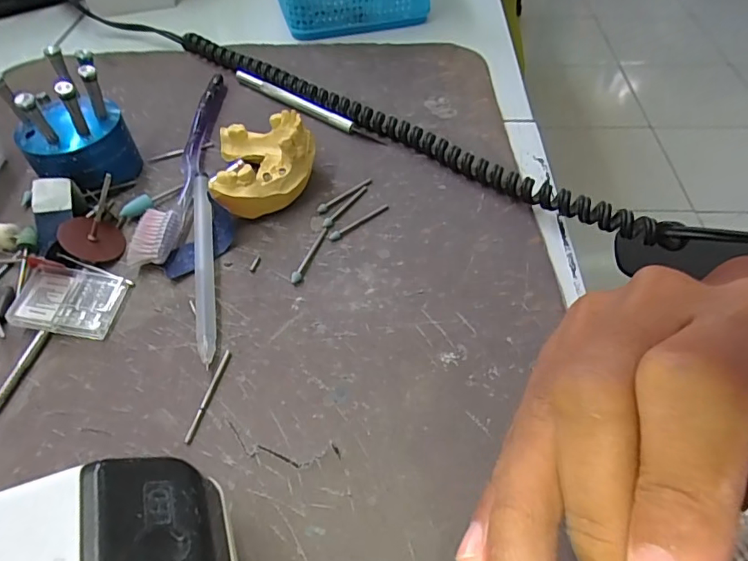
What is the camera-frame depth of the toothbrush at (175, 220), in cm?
31.9
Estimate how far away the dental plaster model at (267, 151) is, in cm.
29.4
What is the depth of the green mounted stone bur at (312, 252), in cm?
26.9
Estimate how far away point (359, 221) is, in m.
0.282
